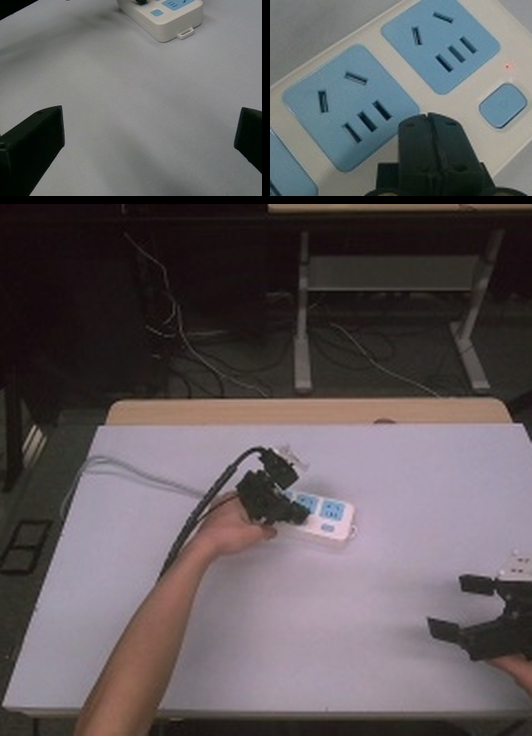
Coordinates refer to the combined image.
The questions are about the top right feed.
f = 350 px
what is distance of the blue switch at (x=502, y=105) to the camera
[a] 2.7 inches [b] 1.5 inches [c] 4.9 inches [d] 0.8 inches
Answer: c
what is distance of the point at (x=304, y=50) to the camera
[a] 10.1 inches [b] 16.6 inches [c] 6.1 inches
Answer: c
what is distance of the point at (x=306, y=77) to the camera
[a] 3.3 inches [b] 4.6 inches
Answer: b
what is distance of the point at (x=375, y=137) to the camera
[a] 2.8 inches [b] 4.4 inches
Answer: b
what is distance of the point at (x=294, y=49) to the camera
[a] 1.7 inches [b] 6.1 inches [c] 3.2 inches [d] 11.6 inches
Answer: b
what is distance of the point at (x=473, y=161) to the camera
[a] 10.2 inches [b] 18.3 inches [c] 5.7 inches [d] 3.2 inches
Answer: d
